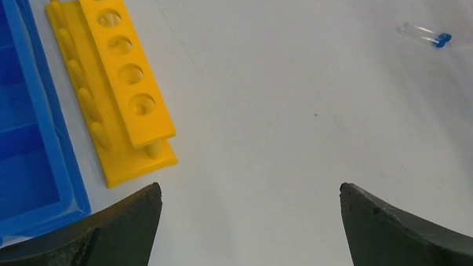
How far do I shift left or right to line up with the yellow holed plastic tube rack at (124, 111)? Left 109 millimeters
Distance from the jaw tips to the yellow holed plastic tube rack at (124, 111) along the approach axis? 114 millimeters
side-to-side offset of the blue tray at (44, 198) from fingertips Left 208 millimeters
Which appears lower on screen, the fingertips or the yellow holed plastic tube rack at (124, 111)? The fingertips
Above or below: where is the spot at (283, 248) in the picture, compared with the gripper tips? Below
